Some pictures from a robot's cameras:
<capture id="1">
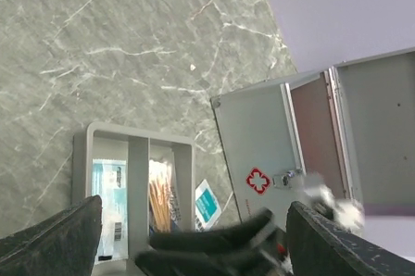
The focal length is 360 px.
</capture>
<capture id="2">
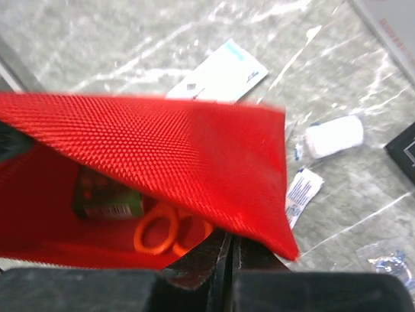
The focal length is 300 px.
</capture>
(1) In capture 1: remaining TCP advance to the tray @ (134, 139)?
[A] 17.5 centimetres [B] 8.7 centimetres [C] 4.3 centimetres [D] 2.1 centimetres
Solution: A
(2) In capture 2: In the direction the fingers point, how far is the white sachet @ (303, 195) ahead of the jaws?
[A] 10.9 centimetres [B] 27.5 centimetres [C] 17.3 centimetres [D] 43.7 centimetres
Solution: A
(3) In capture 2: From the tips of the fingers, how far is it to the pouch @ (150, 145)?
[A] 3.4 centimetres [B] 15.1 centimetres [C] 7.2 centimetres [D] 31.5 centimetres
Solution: C
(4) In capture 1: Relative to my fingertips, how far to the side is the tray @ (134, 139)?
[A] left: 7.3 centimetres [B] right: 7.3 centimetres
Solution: A
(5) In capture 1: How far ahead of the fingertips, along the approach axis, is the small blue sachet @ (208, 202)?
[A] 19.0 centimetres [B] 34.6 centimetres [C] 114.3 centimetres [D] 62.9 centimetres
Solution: A
